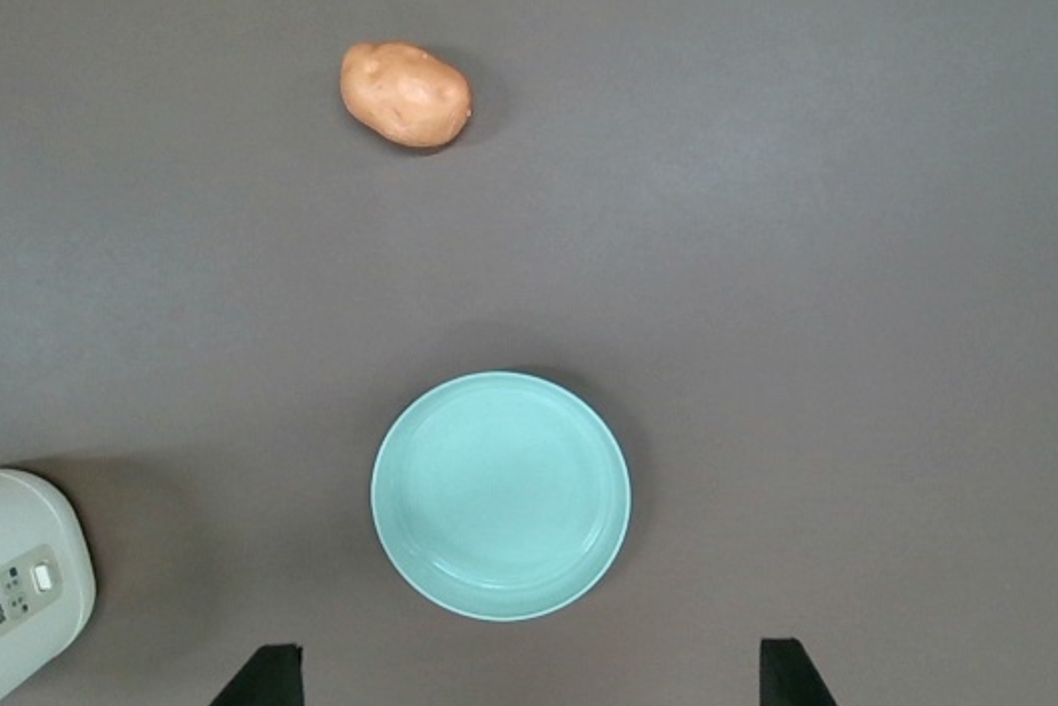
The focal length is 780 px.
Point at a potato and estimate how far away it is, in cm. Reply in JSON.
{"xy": [405, 97], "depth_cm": 53.0}
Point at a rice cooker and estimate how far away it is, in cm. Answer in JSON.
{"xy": [5, 592], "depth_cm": 52.3}
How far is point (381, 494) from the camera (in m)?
0.600
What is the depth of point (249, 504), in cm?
62.4
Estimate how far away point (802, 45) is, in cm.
57.4
